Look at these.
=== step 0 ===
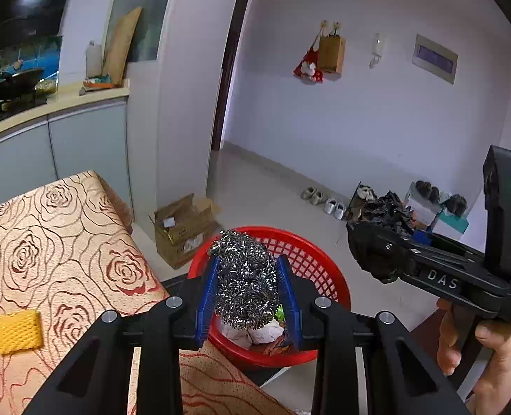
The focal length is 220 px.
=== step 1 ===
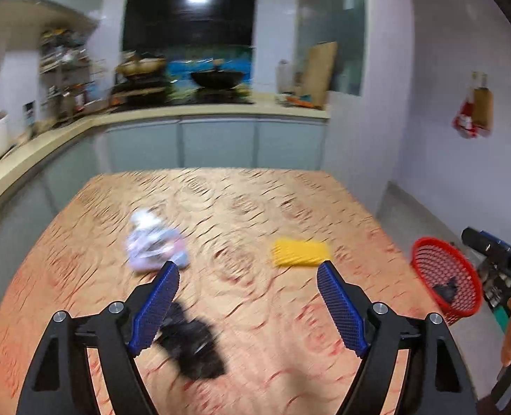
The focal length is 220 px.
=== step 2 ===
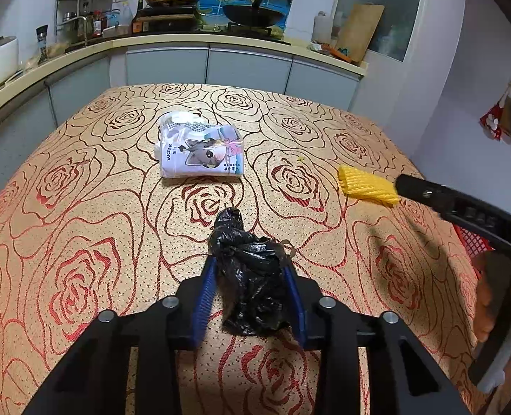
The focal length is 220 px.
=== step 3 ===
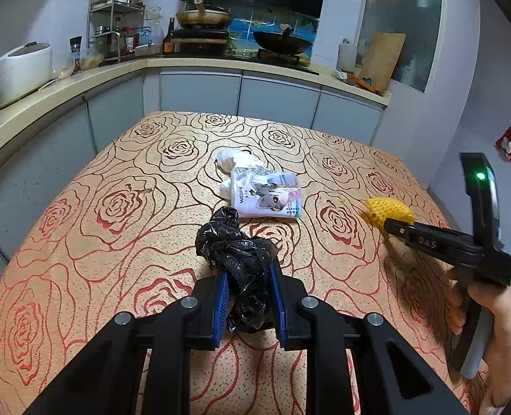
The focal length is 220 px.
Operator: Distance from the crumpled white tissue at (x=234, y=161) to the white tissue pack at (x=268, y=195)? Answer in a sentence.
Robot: The crumpled white tissue at (x=234, y=161) lies at a distance from the white tissue pack at (x=268, y=195) of about 7 centimeters.
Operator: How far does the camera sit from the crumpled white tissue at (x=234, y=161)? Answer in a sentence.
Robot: The range from the camera to the crumpled white tissue at (x=234, y=161) is 26 centimeters.
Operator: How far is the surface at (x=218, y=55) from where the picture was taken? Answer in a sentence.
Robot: Measured from the camera, the surface at (x=218, y=55) is 85 centimeters away.
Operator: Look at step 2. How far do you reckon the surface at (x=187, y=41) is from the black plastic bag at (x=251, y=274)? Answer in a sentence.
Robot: A string stretched from the surface at (x=187, y=41) to the black plastic bag at (x=251, y=274) would measure 93 centimeters.
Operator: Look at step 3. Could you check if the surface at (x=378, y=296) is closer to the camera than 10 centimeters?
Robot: No
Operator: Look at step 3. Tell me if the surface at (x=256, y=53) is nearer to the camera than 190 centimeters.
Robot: Yes
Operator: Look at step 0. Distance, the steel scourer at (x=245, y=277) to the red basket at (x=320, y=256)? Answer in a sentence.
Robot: The steel scourer at (x=245, y=277) and the red basket at (x=320, y=256) sit about 23 centimeters from each other.
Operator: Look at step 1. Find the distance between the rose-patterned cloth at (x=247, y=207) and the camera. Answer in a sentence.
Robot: Relative to the camera, the rose-patterned cloth at (x=247, y=207) sits at a depth of 39 centimeters.
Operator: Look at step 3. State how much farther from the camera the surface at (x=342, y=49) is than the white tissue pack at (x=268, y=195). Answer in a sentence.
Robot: From the camera, the surface at (x=342, y=49) is more distant than the white tissue pack at (x=268, y=195) by 88 centimeters.
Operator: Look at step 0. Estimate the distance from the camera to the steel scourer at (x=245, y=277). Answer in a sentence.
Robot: The estimated depth of the steel scourer at (x=245, y=277) from the camera is 11 centimeters.
